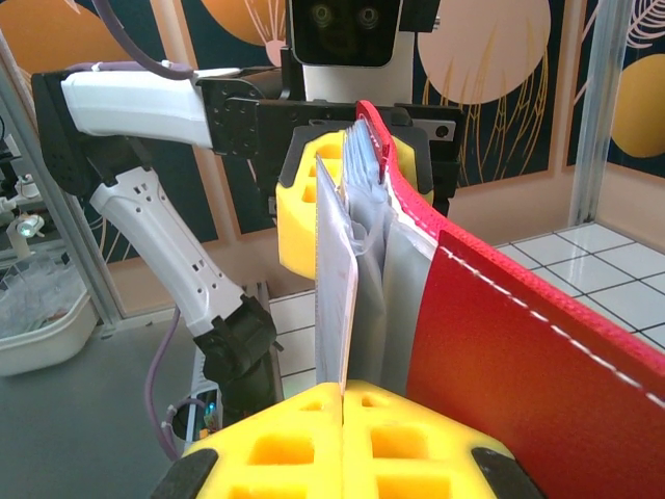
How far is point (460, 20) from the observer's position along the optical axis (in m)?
0.711

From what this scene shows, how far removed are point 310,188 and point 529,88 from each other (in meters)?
0.807

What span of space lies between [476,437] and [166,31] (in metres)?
0.724

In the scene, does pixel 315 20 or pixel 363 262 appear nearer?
pixel 363 262

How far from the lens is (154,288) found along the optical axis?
78.6 cm

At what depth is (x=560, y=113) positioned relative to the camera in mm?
828

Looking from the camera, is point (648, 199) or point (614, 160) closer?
point (648, 199)

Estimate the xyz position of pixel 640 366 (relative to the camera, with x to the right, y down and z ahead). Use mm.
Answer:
(35, 13, 46)

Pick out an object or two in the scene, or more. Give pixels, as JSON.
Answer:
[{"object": "thin pale leaf", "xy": [338, 281]}]

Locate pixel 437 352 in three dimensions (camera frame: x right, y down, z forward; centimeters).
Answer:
(1.9, 1.8, 7.3)

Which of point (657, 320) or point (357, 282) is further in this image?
point (657, 320)

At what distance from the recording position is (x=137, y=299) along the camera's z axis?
0.789 m

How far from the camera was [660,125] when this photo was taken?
2.389 feet

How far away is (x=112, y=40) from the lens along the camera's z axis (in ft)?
2.009

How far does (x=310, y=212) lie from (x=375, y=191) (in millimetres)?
53

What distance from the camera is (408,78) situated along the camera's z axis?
0.195m

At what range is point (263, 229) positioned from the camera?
0.794 m

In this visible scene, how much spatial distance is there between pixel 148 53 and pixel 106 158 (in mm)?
305
